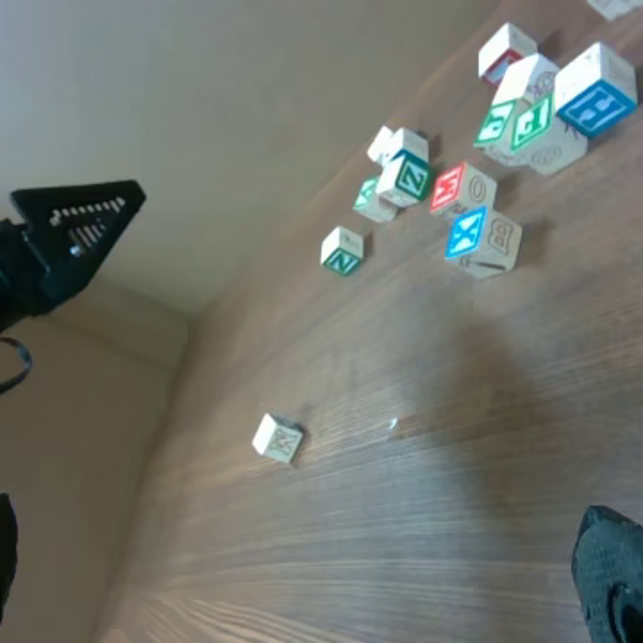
Taking x as the pixel column, increasing rightward, which object would argmin over x return: the horse cube near (467, 188) or the pale cube near (279, 434)?

the pale cube

Suppose a grasp at the current spot misses the horse cube near (467, 188). Seen from the camera, which side of the empty grasp is the horse cube near (467, 188) on, left or right?

right

Counting objects from the left edge of the photo, would the pale cube near (279, 434) be counted before the blue-faced cube near (597, 91)?

yes

If someone denied that the pale cube near (279, 434) is farther from the camera than the blue-faced cube near (597, 91), would they be wrong or right?

wrong

Which of the image's two halves, left or right, should you print if you want the blue-faced cube near (597, 91) out of the print?

left

For the blue-faced cube near (597, 91) and the pale cube near (279, 434) to be equally far from the camera by moving only the pale cube near (279, 434), should the pale cube near (279, 434) go away from the camera or toward the camera?

toward the camera

